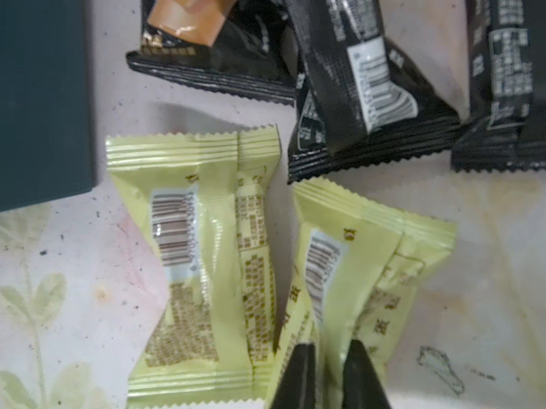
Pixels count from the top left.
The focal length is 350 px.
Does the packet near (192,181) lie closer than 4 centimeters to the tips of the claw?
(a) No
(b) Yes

a

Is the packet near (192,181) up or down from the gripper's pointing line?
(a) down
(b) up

b

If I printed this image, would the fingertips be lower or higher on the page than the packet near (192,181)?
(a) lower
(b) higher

a

